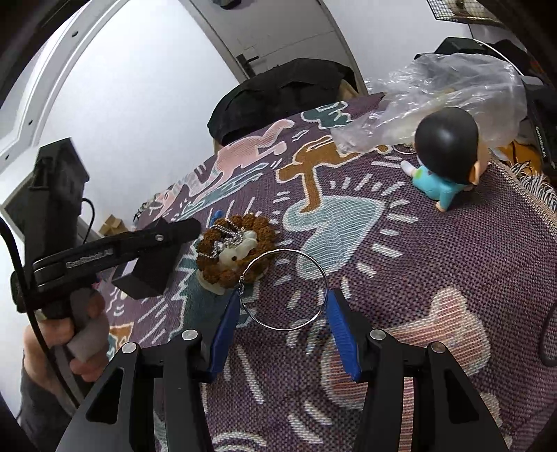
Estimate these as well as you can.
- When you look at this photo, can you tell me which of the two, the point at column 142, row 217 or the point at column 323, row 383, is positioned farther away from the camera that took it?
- the point at column 142, row 217
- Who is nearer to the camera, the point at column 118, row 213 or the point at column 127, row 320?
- the point at column 127, row 320
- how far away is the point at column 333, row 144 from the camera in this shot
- about 313 millimeters
